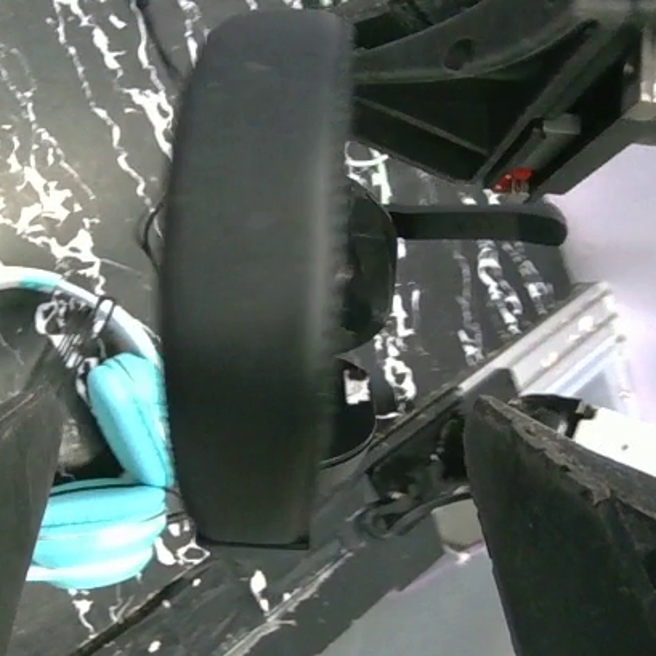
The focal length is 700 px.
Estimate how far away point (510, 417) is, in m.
0.13
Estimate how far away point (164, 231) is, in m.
0.15
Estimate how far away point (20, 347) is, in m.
0.44
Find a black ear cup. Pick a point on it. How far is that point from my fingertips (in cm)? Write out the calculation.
Where the fingertips would meet: at (257, 403), depth ≈ 14.9 cm
Black ear cup: at (254, 233), depth ≈ 14.2 cm
Forward = object depth − fingertip depth = 14.2 − 14.9 = -0.7 cm
Right of the fingertips ≈ 0.0 cm
Down from the fingertips ≈ -3.6 cm
Total distance = √(forward² + right² + down²) = √((-0.7)² + 0.0² + (-3.6)²) = 3.7 cm
